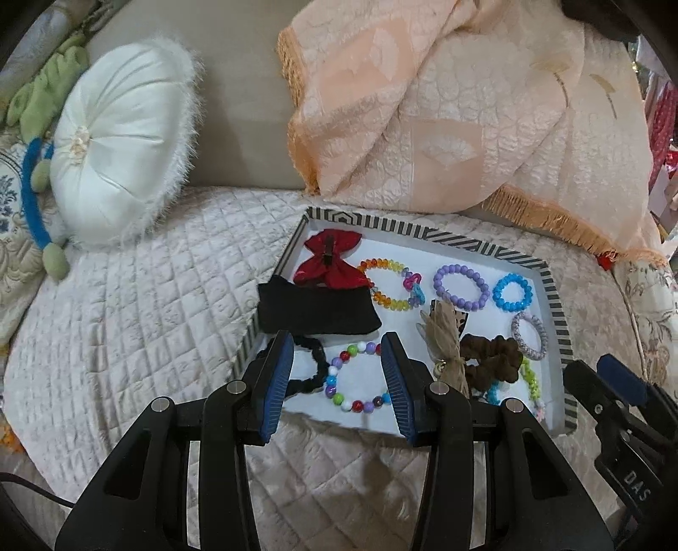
* **estimated depth of pixel (276,352):** 10cm.
* **depth at pixel (408,333):** 25cm.
* **pixel (408,333) / pixel (276,352) distance:** 18cm.
* **depth reading for pixel (304,150):** 33cm.
* **d(pixel (545,303), pixel (304,150)):** 38cm.
